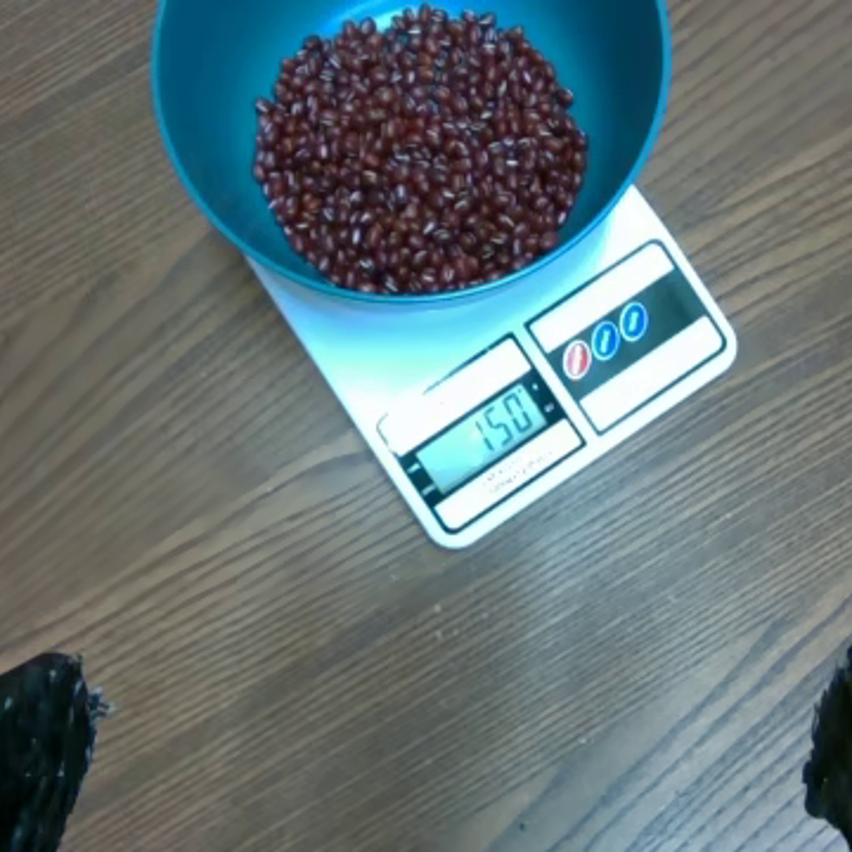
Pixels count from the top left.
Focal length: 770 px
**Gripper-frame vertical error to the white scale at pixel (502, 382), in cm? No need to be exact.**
Move the gripper 5 centimetres down.

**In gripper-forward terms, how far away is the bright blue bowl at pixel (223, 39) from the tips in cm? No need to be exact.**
Still 24 centimetres.

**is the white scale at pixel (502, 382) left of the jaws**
Nope.

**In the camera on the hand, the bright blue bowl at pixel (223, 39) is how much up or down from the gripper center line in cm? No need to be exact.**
It's 8 centimetres up.

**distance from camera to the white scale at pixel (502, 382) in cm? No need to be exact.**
31 centimetres or so.

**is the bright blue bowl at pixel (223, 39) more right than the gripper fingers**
Nope.

